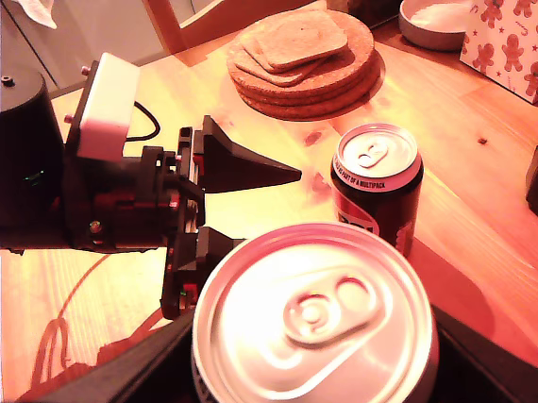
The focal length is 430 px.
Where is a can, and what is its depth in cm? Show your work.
Position in the image: (315, 354)
Edge pixels: (193, 337), (436, 337)
Size in pixels = 436 − 193 = 243 px
True size ≈ 5.5 cm
Depth = focal length × true size ÷ size in pixels = 430 × 5.5 ÷ 243 = 9.7 cm
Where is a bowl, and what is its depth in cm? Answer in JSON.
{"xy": [432, 24], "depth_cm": 56.9}
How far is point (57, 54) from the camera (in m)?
1.578
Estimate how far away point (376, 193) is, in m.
0.283
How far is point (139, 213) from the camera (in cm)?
26.9
